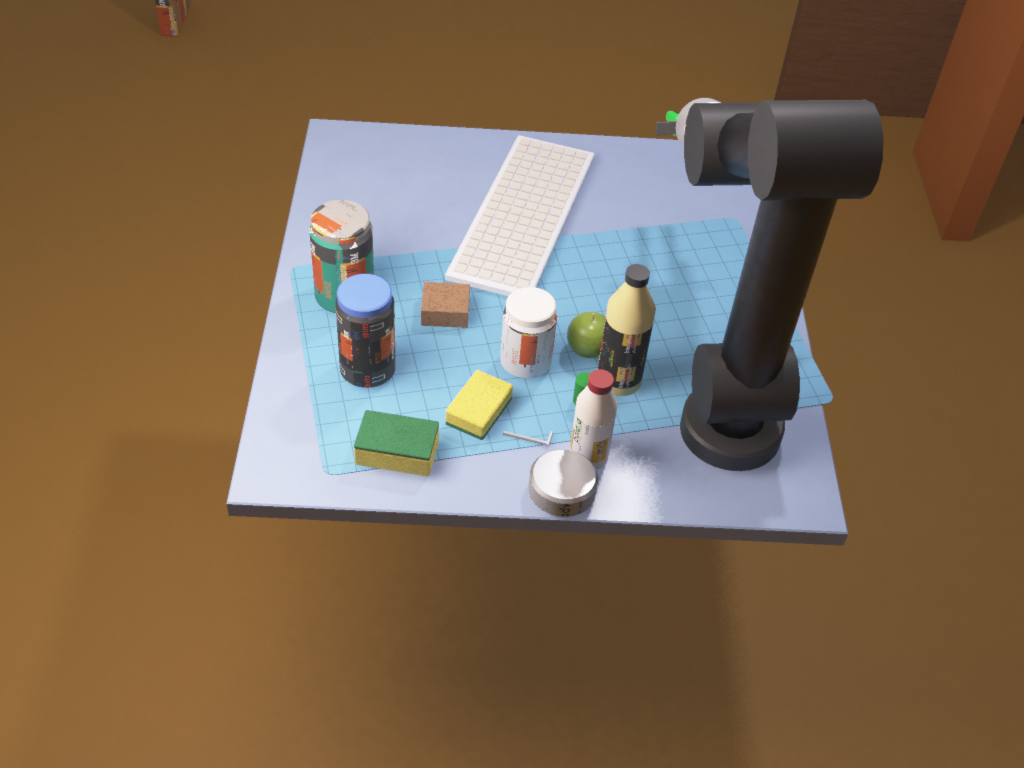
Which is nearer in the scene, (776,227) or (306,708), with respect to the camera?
(776,227)

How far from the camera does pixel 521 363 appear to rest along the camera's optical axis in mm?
1656

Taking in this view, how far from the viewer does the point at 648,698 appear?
86.59 inches

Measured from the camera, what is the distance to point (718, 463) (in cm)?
158.5

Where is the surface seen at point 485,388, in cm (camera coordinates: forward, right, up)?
(162.8, -3.5, -0.6)

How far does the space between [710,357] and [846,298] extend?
1525mm

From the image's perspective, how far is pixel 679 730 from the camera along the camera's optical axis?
2.161 meters

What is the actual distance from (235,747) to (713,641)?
86.8cm

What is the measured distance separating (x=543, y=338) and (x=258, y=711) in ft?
3.076

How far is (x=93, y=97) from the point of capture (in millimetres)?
3300

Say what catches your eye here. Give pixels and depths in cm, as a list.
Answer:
- keyboard (521, 217): 188.4 cm
- can (563, 483): 152.3 cm

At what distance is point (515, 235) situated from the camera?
1.855m

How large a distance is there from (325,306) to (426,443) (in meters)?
0.305

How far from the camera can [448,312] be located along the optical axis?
171.9 centimetres

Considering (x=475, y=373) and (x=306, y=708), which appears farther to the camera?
(x=306, y=708)

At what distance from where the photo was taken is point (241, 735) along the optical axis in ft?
6.919

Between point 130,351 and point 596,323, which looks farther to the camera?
point 130,351

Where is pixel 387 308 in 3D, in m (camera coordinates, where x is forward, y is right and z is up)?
(1.568, -0.157, 0.095)
